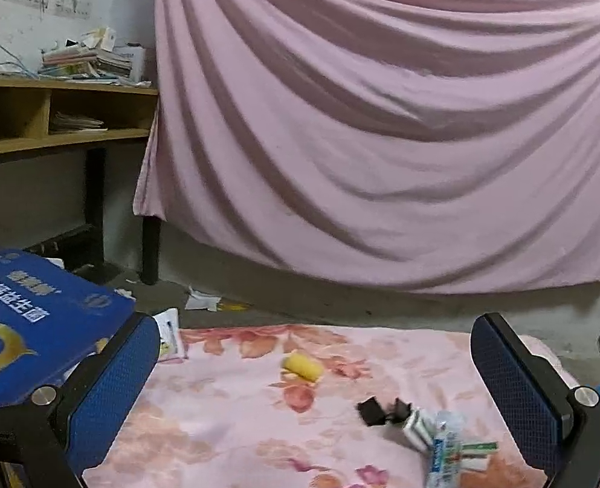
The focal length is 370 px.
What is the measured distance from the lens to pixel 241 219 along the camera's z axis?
1079 mm

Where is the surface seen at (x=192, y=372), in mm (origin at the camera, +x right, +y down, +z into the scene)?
(-83, 100, 267)

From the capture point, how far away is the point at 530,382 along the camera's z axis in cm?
6.9

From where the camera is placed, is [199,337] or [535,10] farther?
[535,10]

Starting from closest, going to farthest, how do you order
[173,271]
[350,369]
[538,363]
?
[538,363] → [350,369] → [173,271]

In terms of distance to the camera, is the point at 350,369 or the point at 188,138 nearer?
the point at 350,369

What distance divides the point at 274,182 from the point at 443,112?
531 mm

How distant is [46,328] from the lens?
0.530ft

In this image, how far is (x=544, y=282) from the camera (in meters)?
1.010

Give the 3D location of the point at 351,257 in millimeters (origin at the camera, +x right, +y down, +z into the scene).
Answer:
(150, 40, 1079)

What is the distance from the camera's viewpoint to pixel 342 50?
0.960m

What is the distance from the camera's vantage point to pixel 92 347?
0.171m

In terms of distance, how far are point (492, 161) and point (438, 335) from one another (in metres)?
0.803

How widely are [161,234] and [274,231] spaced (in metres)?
0.484

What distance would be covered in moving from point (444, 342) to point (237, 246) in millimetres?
835

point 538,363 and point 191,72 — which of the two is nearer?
point 538,363

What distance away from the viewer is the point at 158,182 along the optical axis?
1.115 m

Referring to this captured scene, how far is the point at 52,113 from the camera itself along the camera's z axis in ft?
2.483

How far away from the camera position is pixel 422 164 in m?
1.010

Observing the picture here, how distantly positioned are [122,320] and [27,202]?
44.72 inches

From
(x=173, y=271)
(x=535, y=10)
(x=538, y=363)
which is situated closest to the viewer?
(x=538, y=363)

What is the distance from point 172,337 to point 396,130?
90.2 cm

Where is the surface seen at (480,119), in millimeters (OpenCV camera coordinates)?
(521, -351, 938)
